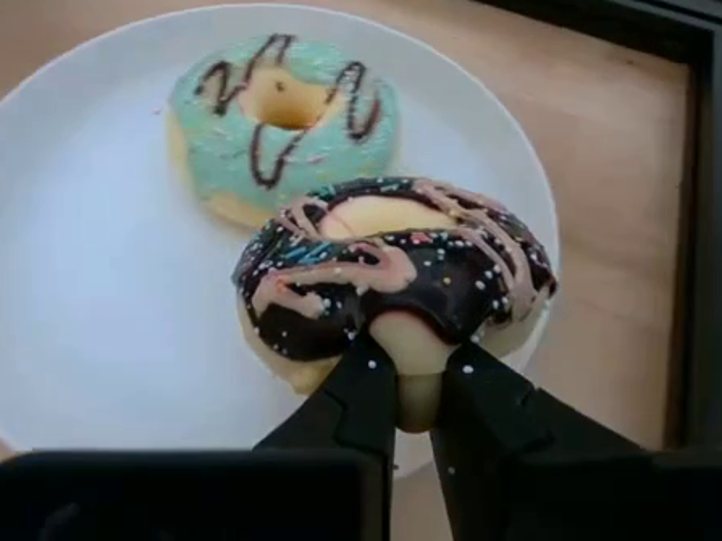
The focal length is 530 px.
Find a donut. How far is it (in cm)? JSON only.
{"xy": [281, 120], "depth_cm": 19.9}
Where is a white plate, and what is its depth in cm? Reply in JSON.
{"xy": [76, 259], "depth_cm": 17.3}
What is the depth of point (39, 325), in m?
0.155
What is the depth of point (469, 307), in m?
0.095
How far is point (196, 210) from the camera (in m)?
0.189
